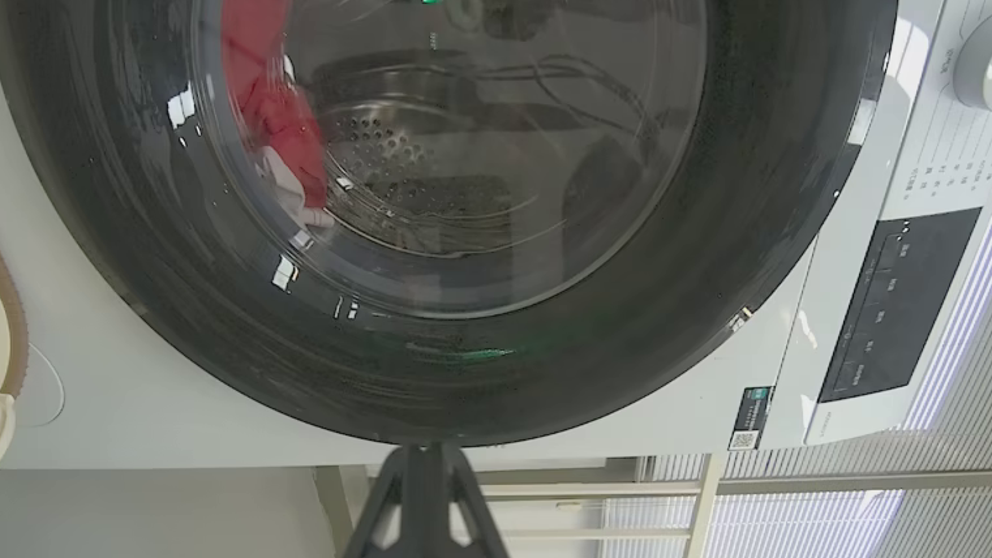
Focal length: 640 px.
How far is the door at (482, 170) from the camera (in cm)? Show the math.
Physical span ≈ 44.6 cm
Opposite edges: (37, 170), (845, 170)
Span in pixels = 845 - 37 = 808 px
Distance from the camera = focal length · physical span / span in pixels = 640 · 44.6 / 808 = 35.3 cm
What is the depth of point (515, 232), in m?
0.425
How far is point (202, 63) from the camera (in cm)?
36.2
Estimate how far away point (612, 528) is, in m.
1.472
